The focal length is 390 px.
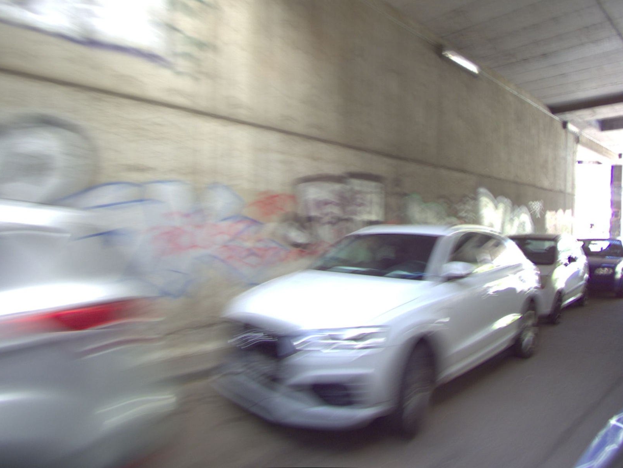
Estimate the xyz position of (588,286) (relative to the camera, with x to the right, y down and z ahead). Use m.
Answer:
(5.91, 1.06, 8.24)

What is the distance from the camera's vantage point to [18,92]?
11.1 ft

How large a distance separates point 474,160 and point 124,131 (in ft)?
24.6

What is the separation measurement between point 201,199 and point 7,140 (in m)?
1.81

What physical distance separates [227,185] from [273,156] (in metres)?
0.79

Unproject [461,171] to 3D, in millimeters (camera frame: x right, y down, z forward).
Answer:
(3265, -1318, 8411)

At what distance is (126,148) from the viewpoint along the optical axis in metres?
3.94

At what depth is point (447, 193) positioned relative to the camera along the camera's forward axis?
8075mm

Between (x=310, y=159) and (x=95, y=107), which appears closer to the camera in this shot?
(x=95, y=107)

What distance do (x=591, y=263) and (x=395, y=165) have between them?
5048mm

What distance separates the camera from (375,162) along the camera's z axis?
6.52 metres

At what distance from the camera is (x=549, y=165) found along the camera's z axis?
12057 mm

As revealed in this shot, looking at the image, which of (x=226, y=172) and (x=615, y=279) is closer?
(x=226, y=172)

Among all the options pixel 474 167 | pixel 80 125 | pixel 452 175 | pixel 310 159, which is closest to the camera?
pixel 80 125

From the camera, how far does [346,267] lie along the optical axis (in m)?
3.82

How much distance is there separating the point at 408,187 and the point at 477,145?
294 cm

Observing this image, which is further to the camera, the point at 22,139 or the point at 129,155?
the point at 129,155

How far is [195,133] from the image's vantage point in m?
4.41

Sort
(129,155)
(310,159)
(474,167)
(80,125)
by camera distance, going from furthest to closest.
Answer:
(474,167)
(310,159)
(129,155)
(80,125)

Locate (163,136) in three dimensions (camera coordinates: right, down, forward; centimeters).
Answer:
(-160, -102, 418)

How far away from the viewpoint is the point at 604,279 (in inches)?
357

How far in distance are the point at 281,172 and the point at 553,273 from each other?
4813 mm

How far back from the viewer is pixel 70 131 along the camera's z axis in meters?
3.59
